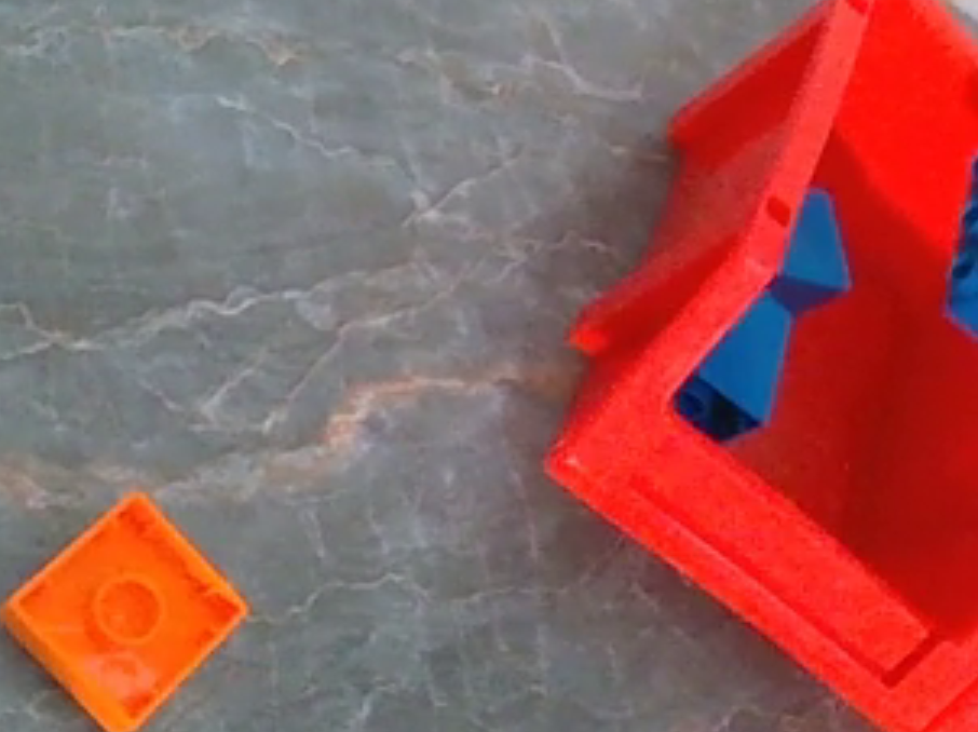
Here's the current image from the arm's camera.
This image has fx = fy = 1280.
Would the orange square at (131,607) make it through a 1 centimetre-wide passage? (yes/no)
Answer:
No
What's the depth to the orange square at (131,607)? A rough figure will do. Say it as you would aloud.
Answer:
Twenty-three centimetres
